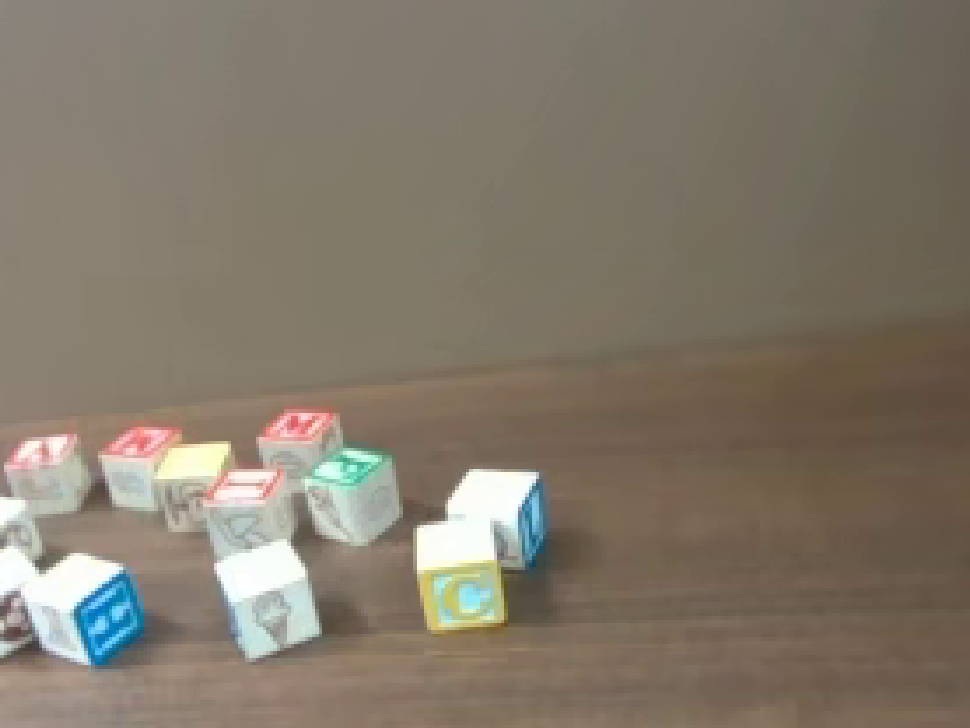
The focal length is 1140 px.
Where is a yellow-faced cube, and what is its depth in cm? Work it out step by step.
Pixel: (460, 572)
Opposite edges: (450, 523), (467, 627)
Size in pixels = sqrt((467 - 450)**2 + (627 - 523)**2) = 105 px
Actual size ~ 3.9 cm
Depth = focal length * actual size / size in pixels = 1140 * 3.9 / 105 = 42.3 cm
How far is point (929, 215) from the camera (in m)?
0.577
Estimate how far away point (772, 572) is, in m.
0.429
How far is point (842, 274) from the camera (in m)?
0.596
